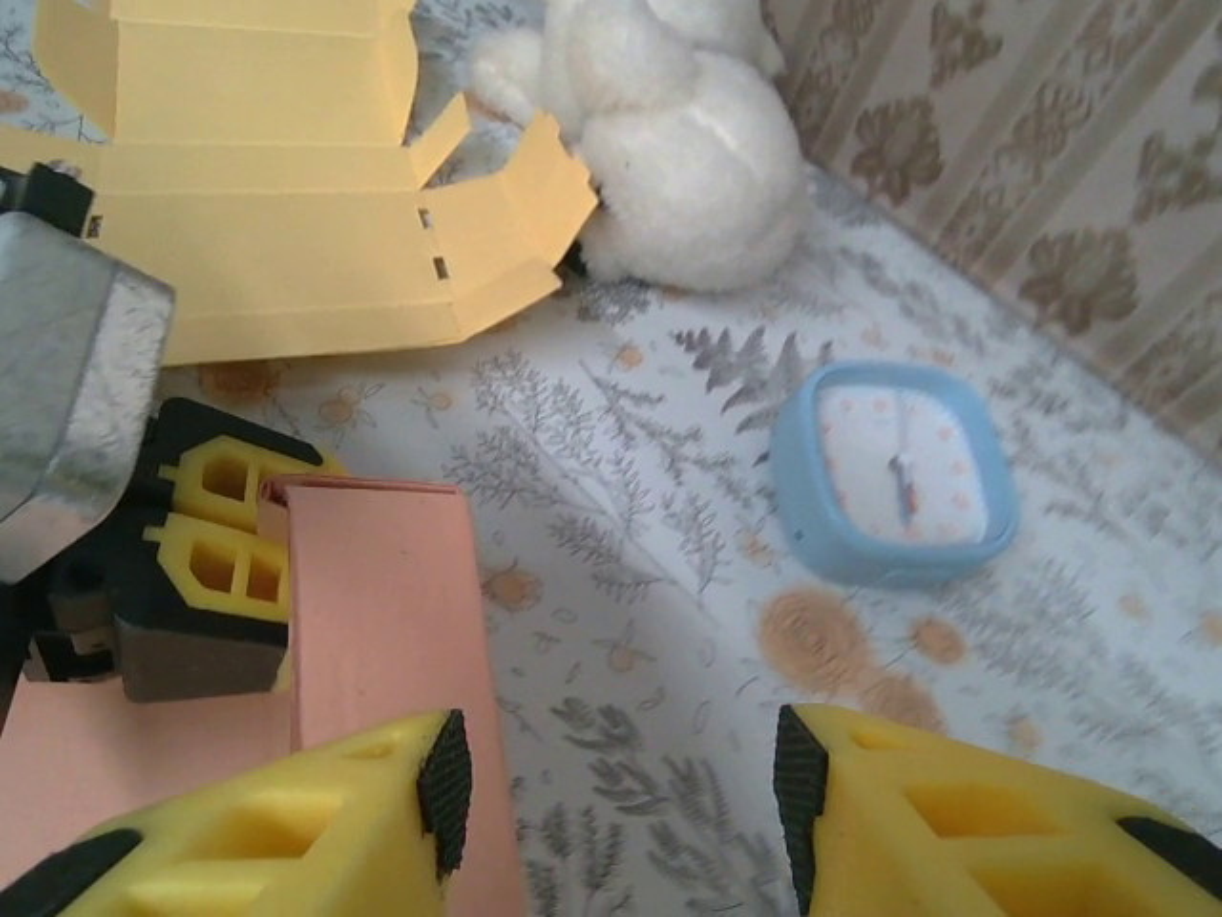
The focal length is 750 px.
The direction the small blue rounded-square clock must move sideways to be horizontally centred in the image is left.
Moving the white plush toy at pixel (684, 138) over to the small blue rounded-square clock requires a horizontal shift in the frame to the right.
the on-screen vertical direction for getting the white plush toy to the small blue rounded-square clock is down
